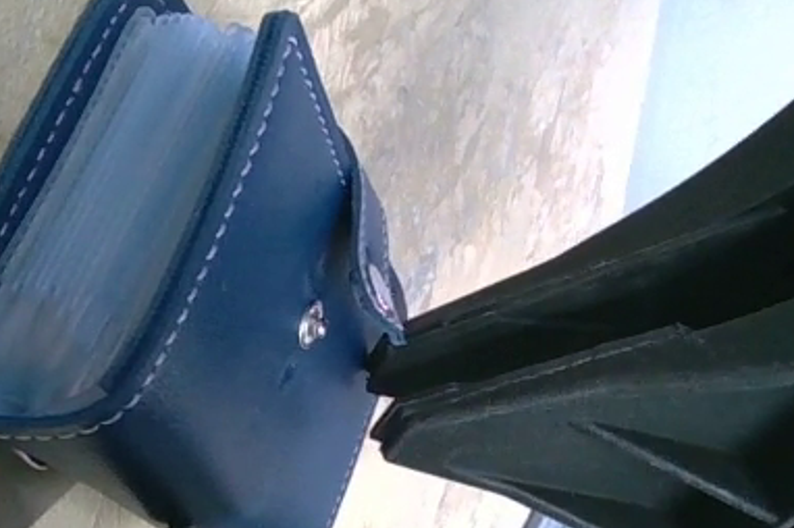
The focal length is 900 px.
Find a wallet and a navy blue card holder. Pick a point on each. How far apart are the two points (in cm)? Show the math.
Wallet: pixel (169, 302), depth ≈ 12.3 cm
Navy blue card holder: pixel (219, 433), depth ≈ 14.3 cm
Offset across the image ≈ 1.9 cm
Depth offset = 14.3 − 12.3 = 2.0 cm
Straight-line distance = √(offset across the image² + depth offset²) = √(1.9² + 2.0²) = 2.8 cm
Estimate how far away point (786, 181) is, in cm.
16.9
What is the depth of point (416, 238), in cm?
27.4
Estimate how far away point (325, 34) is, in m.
0.191
